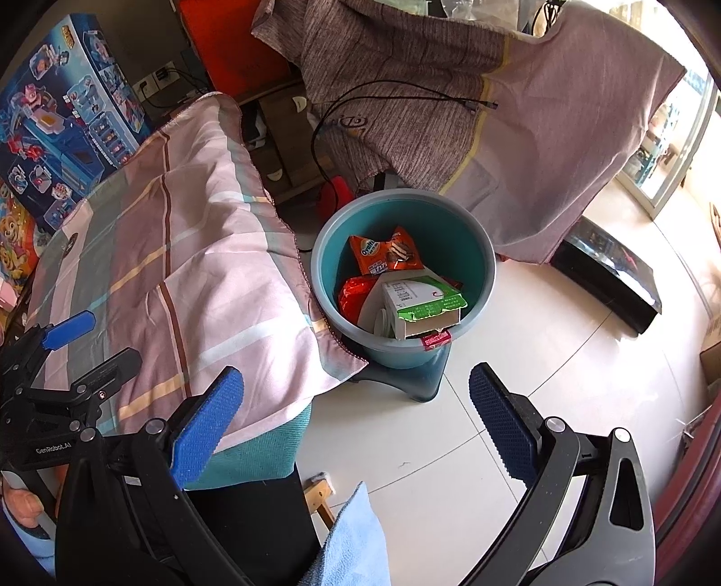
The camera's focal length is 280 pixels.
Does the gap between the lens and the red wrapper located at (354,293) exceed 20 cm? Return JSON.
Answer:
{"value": true}
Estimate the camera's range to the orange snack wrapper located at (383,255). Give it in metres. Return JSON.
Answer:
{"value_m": 0.385}
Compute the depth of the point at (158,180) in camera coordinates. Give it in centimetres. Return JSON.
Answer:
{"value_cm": 39.6}
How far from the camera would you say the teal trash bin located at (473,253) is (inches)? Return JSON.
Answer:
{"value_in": 14.1}
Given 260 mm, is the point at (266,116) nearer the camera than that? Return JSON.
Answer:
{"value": false}
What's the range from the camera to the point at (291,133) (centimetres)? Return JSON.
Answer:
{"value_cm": 65.7}
